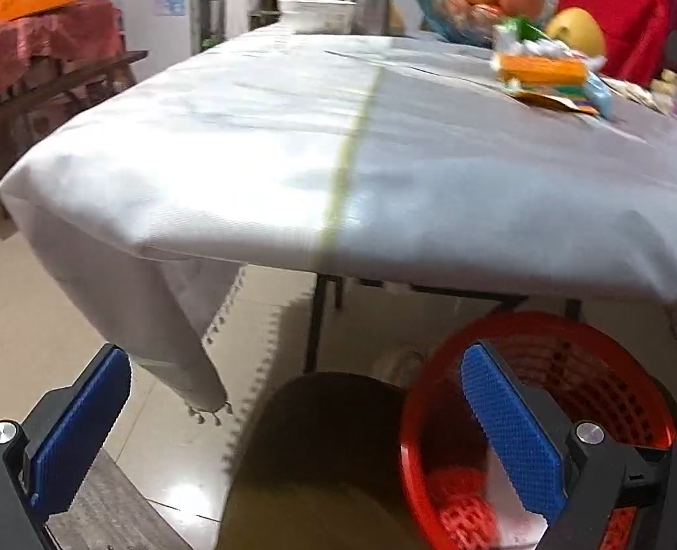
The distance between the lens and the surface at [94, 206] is 0.18 meters.
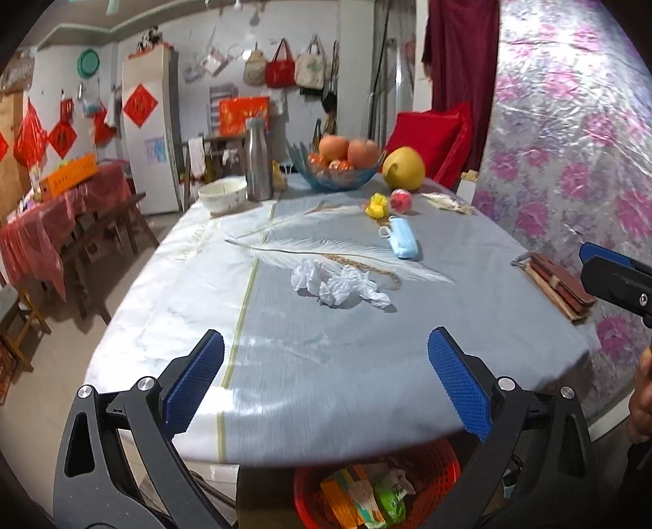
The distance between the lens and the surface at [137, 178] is 1.96 meters.
